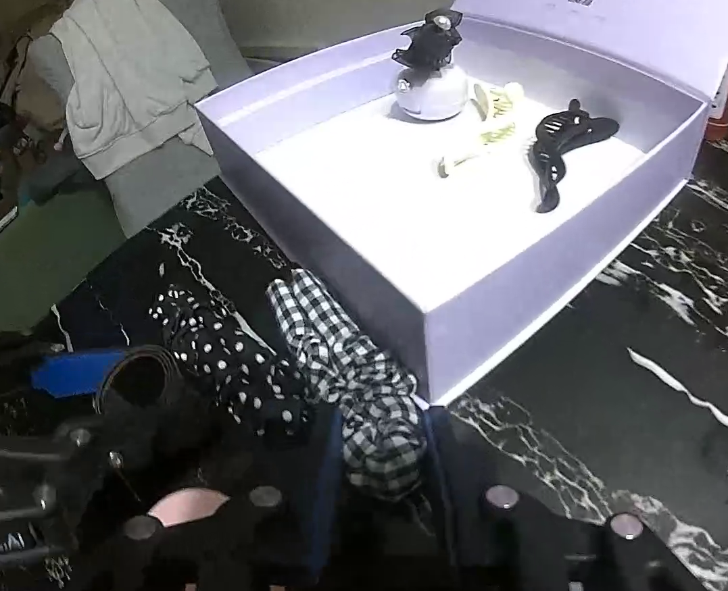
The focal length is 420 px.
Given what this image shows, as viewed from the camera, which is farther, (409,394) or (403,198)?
(403,198)

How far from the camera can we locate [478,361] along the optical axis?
5.72 inches

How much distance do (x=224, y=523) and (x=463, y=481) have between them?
5.1cm

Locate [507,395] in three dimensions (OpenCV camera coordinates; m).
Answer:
(0.052, 0.036, 0.142)

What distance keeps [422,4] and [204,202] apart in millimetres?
520

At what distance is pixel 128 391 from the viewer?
0.142 m

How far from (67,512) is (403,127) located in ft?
0.910

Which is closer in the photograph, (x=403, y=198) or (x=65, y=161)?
(x=403, y=198)

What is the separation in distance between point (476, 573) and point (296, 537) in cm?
3.4

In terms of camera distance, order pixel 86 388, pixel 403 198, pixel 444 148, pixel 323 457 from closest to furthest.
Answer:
pixel 323 457 < pixel 86 388 < pixel 403 198 < pixel 444 148

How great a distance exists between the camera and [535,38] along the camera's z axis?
23.7 centimetres

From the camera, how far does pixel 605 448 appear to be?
12.1 cm

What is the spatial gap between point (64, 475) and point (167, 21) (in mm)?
922

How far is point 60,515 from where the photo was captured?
0.072 m

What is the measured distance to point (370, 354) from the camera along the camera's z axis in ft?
0.452

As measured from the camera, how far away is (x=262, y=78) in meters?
0.245

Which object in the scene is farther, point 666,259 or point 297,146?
point 297,146

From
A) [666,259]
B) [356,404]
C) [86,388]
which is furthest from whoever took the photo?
[666,259]

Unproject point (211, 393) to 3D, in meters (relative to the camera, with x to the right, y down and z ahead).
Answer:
(-0.055, 0.035, 0.141)

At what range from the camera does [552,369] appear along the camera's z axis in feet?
0.476

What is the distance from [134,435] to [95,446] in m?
0.015

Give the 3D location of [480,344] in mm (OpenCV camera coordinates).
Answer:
(40, 17, 137)

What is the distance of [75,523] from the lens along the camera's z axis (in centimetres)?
7.8
